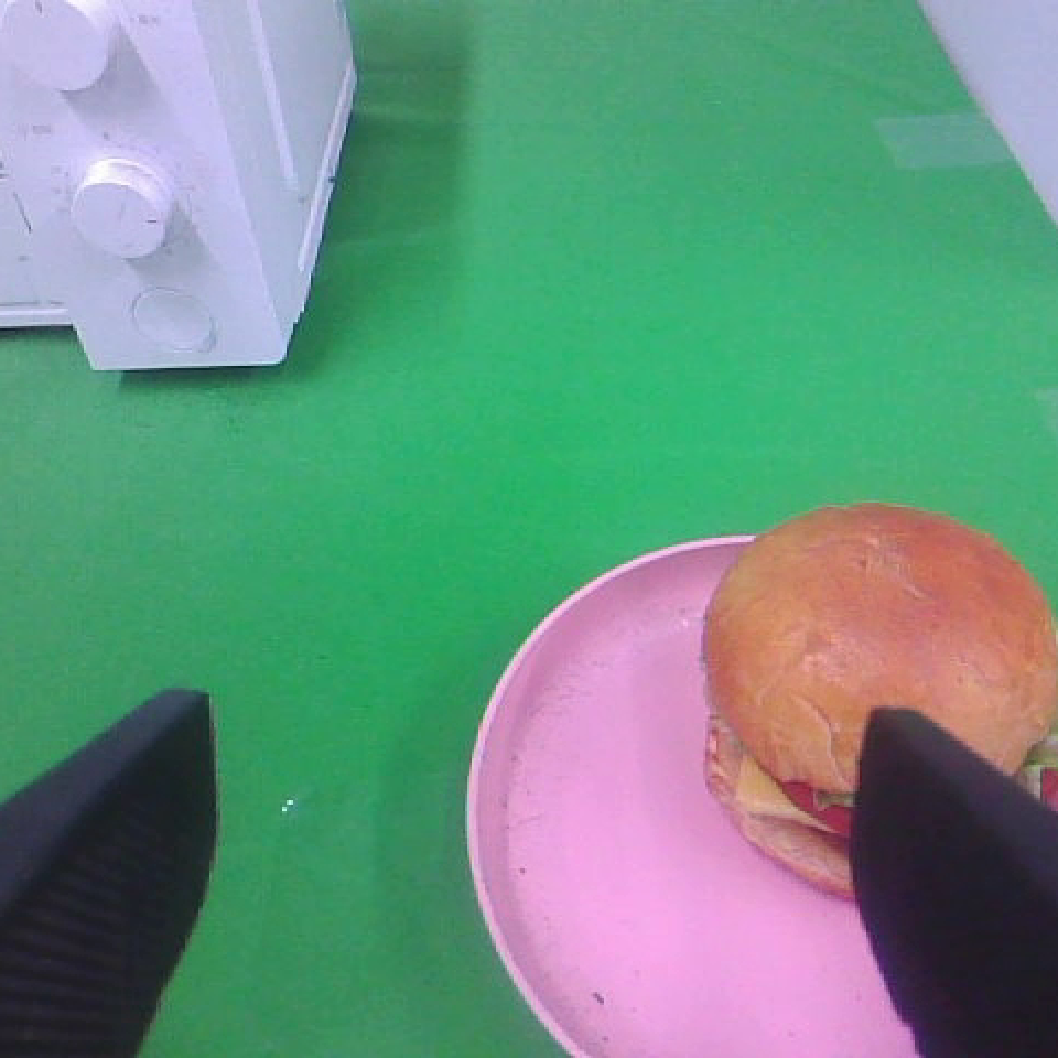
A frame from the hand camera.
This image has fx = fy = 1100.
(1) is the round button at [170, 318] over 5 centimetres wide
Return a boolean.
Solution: False
